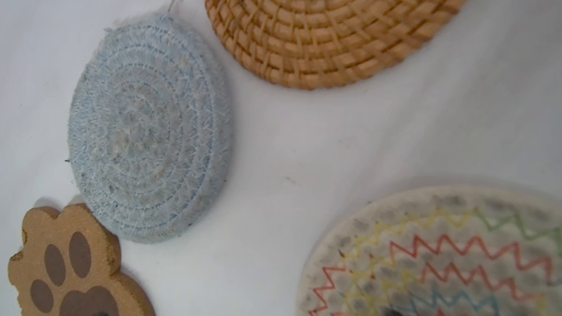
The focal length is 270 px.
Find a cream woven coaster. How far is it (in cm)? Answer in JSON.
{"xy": [497, 279], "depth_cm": 8.3}
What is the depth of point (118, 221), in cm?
14.9
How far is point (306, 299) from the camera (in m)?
0.109
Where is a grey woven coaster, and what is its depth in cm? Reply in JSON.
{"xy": [150, 131], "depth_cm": 13.7}
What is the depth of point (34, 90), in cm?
18.2
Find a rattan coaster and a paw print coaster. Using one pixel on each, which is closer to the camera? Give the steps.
Rattan coaster: at (336, 4), depth ≈ 10.0 cm
Paw print coaster: at (82, 292), depth ≈ 16.3 cm
Comparison: 10.0 < 16.3
Closer to the camera: rattan coaster
